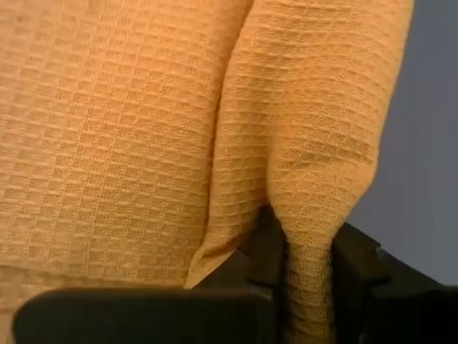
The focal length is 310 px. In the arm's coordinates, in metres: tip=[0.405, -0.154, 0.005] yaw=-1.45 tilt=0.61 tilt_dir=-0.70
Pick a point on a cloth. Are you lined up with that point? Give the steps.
Cloth: pixel (323, 143)
Going straight down, the gripper lands at: (289, 228)
Gap right in the picture ~ -0.008 m, ignoring height (the point only appears right of the landing spot because of the viewpoint)
Gap up in the picture ~ 0.026 m
Picture right, in the arm's axes = (cos(yaw), sin(yaw)) = (cos(-1.45), sin(-1.45)) = (0.121, -0.993)
Picture up, in the arm's axes = (-sin(yaw), cos(yaw)) = (0.993, 0.121)
Move = gap right * picture right + gap up * picture up = -0.008 * (0.121, -0.993) + 0.026 * (0.993, 0.121) = (0.025, 0.011) m
New position = tip + move = (0.405, -0.154) + (0.025, 0.011) = (0.430, -0.143) m
Distance to move = sqrt(0.025**2 + 0.011**2) = 0.027 m
Lined up (within 0.02 m)? 0.027 >= 0.02, so no
